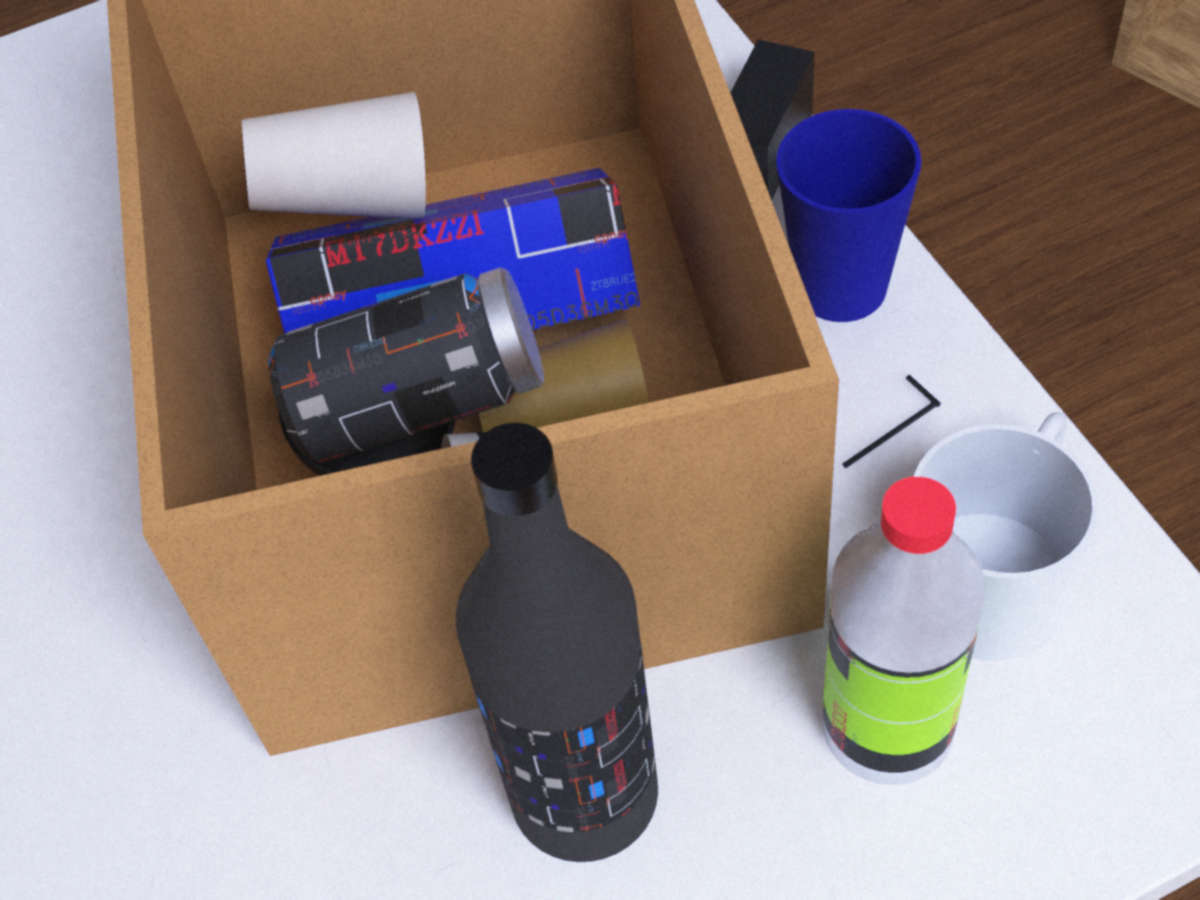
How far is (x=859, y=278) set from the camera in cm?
97.0

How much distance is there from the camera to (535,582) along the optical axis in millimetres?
647

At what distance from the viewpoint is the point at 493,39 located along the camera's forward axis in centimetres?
102.6

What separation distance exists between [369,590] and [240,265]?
37.6 centimetres

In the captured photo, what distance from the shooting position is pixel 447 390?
0.821 m

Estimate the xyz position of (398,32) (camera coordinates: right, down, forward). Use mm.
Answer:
(-121, -251, 1006)

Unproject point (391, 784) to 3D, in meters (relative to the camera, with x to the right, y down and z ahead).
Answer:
(-0.107, 0.172, 0.861)

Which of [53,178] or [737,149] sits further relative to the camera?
[53,178]

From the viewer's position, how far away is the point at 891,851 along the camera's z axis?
0.820 meters

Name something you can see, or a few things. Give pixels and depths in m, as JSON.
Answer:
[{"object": "cup", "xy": [339, 159], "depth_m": 0.912}]

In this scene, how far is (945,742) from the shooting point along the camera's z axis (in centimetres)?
82.1

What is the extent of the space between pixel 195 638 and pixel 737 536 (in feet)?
1.046

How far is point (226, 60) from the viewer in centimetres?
99.6

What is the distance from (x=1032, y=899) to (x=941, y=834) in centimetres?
5.2

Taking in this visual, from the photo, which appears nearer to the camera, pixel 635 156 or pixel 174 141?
pixel 174 141

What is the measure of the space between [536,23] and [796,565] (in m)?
0.395

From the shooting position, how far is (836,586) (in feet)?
2.425

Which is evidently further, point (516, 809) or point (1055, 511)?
point (1055, 511)
